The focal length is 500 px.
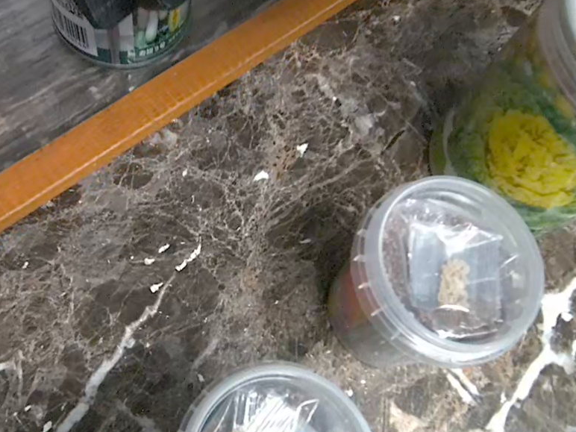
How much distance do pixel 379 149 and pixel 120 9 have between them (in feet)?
0.530

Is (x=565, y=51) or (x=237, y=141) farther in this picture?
(x=237, y=141)

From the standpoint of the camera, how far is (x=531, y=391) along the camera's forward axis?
0.260 m

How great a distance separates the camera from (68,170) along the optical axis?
218mm

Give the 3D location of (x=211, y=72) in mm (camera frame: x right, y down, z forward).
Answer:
(-41, -66, 260)

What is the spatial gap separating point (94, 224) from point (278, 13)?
0.145m

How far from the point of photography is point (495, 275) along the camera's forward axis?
0.208 m

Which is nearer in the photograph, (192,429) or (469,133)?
(192,429)

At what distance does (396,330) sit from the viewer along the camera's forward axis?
18.8 centimetres

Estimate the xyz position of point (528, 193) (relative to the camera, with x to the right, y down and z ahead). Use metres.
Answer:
(0.106, -0.007, 0.256)

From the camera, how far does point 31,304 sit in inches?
8.34

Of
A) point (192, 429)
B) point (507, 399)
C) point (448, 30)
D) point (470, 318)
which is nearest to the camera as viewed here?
point (192, 429)

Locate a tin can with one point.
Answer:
(123, 33)

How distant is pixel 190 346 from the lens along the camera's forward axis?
0.736ft

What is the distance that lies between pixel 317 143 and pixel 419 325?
13.0cm

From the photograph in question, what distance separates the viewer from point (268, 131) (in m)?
0.284

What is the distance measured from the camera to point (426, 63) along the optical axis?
0.331 m

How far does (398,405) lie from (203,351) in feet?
0.312
